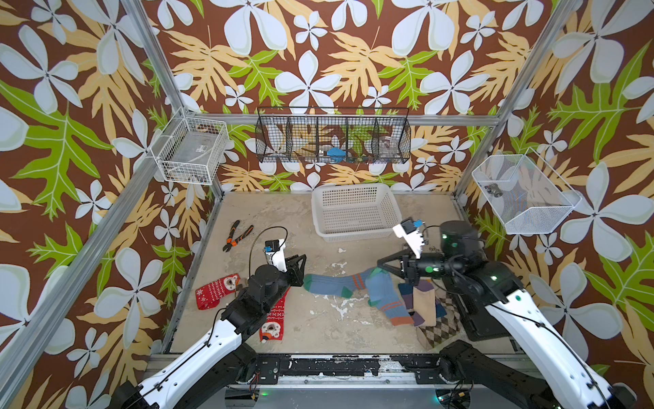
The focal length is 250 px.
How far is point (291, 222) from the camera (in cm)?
112.2
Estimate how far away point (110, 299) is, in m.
0.612
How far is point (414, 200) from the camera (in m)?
1.201
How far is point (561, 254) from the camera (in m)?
0.706
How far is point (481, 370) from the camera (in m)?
0.580
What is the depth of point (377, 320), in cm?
85.5
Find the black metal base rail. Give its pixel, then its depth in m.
(277, 370), 0.753 m
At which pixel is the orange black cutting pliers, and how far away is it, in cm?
(231, 241), 104.3 cm
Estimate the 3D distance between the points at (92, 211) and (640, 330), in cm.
122.9
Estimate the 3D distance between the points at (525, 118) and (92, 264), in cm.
130.0
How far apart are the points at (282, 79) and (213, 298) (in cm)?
79.0
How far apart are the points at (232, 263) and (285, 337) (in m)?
0.361
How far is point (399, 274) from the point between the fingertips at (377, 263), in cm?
6.1
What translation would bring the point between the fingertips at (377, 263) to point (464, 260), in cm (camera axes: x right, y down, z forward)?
14.5, -3.2, -14.1
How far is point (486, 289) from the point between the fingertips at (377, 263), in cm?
24.4
